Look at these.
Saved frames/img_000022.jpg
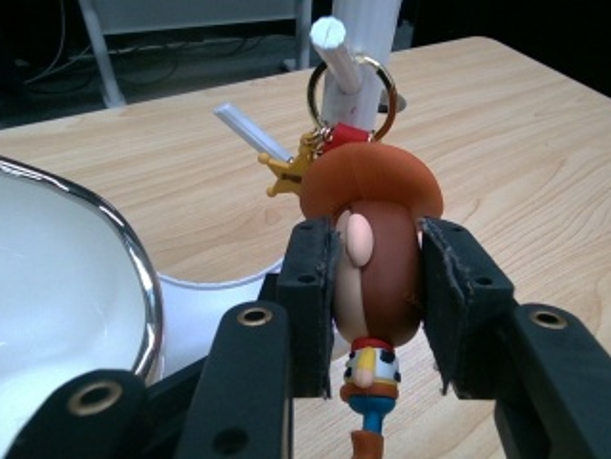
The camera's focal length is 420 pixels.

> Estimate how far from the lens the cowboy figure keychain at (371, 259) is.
about 9.2 cm
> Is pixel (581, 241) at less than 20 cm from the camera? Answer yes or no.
no
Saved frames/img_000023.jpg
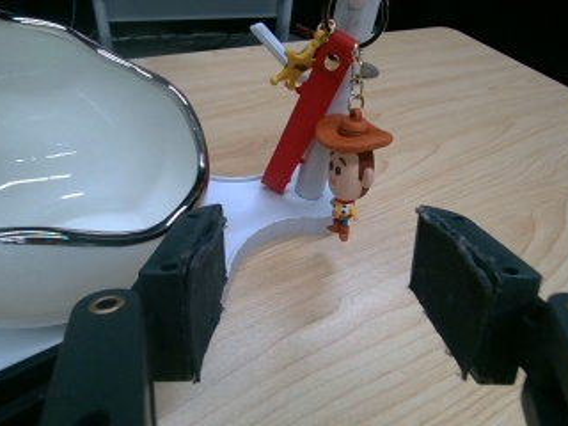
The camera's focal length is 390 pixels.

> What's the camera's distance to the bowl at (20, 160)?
about 19.3 cm
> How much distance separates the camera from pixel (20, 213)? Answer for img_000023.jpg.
about 19.3 cm
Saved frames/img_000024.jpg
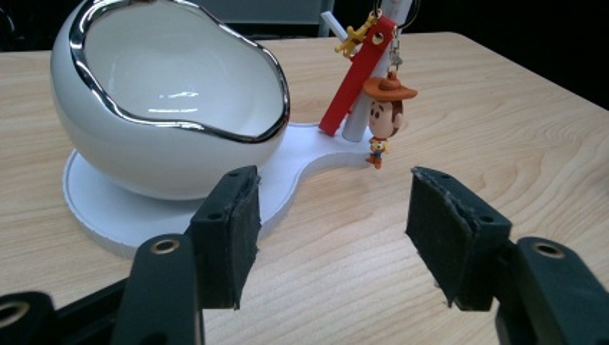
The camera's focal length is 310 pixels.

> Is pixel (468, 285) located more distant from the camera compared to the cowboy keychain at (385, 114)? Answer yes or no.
no
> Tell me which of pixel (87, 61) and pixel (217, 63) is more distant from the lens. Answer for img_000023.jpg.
pixel (217, 63)
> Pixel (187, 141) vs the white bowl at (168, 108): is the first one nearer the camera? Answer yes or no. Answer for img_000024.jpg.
yes
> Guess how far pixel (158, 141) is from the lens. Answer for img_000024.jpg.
about 14.9 cm
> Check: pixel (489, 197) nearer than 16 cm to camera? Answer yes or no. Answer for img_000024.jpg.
no
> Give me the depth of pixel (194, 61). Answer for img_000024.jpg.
about 23.8 cm
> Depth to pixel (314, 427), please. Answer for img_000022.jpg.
about 18.7 cm
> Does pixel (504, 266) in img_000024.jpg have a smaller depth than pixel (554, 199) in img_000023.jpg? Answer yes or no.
yes
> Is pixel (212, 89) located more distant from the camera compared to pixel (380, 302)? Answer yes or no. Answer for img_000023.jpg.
yes
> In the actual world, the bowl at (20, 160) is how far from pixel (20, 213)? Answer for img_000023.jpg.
about 2.7 cm
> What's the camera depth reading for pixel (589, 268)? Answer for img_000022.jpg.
about 26.1 cm
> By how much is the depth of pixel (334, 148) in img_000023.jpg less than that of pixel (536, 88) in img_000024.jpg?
28.9 cm
